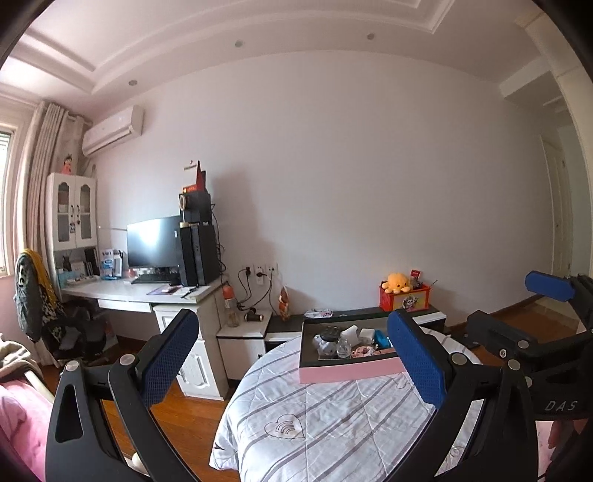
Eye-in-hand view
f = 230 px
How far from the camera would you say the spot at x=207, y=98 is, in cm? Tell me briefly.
Relative to the camera, the spot at x=207, y=98 sits at a depth of 153.2 centimetres.
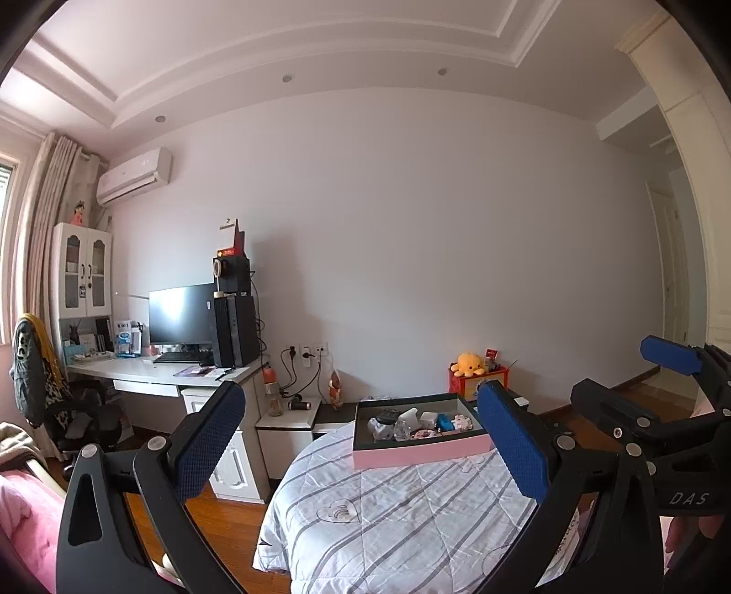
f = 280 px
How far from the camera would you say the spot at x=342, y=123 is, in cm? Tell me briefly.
Relative to the camera, the spot at x=342, y=123 sits at a depth of 165.3 centimetres.
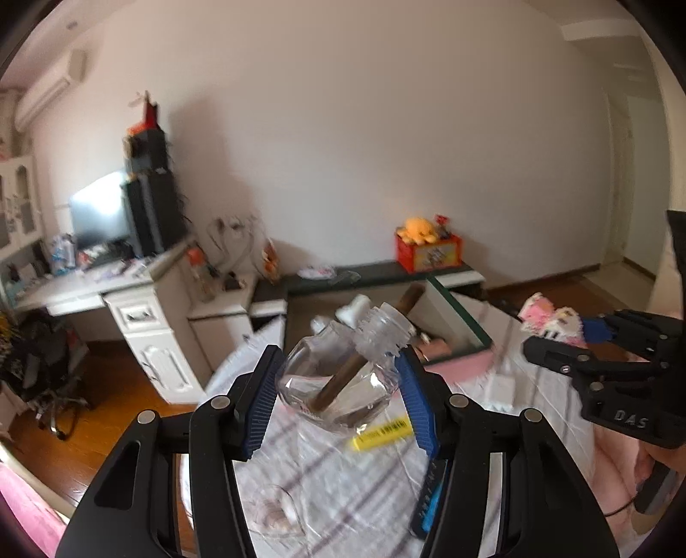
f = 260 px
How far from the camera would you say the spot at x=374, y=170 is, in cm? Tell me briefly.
Relative to the camera, the spot at x=374, y=170 sits at a depth of 127.2 centimetres.
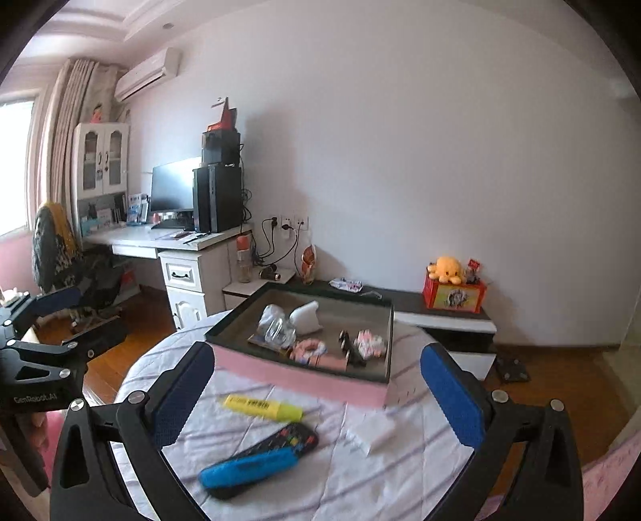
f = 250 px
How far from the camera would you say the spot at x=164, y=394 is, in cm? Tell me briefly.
Relative to the camera, the spot at x=164, y=394 sits at a depth of 6.5 centimetres.
